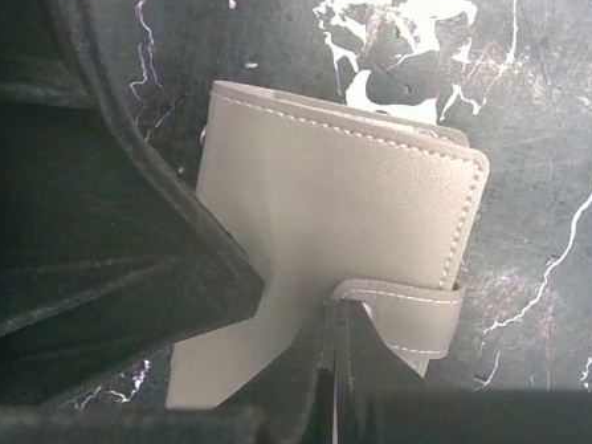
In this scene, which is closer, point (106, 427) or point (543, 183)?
point (106, 427)

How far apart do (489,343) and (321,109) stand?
9.2 centimetres

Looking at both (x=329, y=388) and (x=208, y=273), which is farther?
(x=208, y=273)

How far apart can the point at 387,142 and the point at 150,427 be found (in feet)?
0.403

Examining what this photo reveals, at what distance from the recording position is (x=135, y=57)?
0.175m

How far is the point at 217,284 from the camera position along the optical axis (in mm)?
141

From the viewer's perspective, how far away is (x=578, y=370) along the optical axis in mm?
176

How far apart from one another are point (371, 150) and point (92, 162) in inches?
2.85

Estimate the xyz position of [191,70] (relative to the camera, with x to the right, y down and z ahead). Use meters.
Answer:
(-0.030, -0.044, 0.174)

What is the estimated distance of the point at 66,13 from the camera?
0.256 ft

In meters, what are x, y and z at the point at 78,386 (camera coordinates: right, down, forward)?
(-0.043, 0.033, 0.117)

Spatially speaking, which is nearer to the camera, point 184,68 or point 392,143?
point 392,143

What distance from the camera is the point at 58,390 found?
11.4 centimetres

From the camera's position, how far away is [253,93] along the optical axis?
15.3 centimetres

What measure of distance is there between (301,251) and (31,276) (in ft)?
0.241

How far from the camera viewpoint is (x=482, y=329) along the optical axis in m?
0.178

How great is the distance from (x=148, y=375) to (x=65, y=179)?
117 mm

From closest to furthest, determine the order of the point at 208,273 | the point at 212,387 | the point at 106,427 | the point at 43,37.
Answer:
the point at 106,427, the point at 43,37, the point at 208,273, the point at 212,387

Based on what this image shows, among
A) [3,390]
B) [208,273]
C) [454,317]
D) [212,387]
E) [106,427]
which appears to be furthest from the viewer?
[212,387]

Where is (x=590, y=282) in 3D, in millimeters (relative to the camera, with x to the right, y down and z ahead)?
(91, 19, 169)

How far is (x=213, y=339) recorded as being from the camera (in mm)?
175

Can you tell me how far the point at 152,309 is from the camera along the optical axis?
0.131 meters

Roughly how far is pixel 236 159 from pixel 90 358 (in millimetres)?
64
